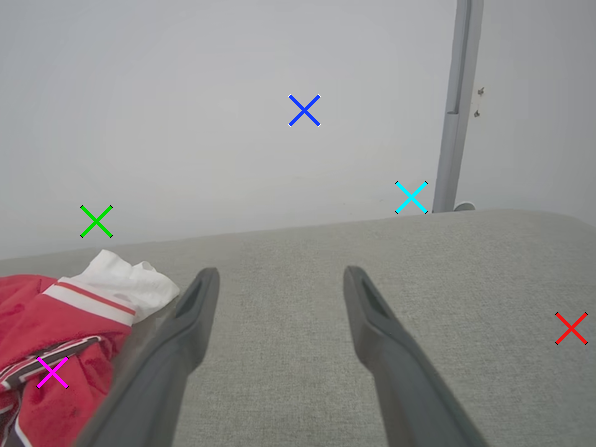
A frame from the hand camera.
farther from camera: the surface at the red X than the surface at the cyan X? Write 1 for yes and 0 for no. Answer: 0
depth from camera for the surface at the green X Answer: 61.0 cm
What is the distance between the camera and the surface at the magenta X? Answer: 18.9 cm
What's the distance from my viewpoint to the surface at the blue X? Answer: 52.6 cm
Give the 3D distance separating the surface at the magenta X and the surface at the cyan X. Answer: 58.8 cm
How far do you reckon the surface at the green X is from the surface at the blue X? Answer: 48.0 cm
